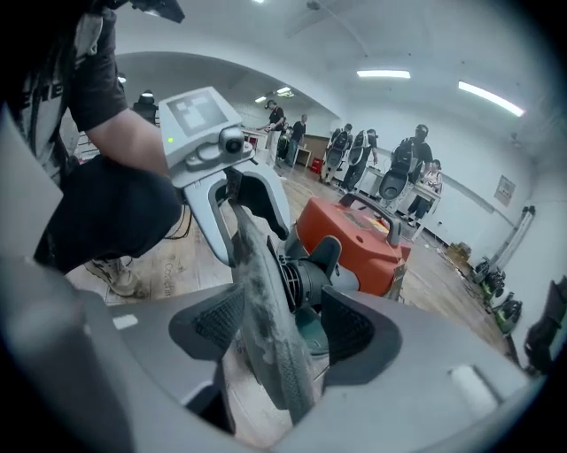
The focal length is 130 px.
> Which is at less depth: the spot at pixel column 374, row 119 or the spot at pixel column 375, row 223?
spot at pixel column 375, row 223
> how much behind the spot at pixel column 389, row 152 is the spot at pixel column 319, row 161
Answer in meters. Leave out the unit.
1.70
> How far does the spot at pixel column 380, row 125 lie from the point of view of this shot (meters)? Leave out the unit.
2.89
> how far is it the spot at pixel column 196, row 246 to the spot at pixel column 380, row 125
Answer in meters. Leave out the unit.
4.95
> What's the depth to the spot at pixel column 391, row 248 (meters)? Leave out the unit.
0.18
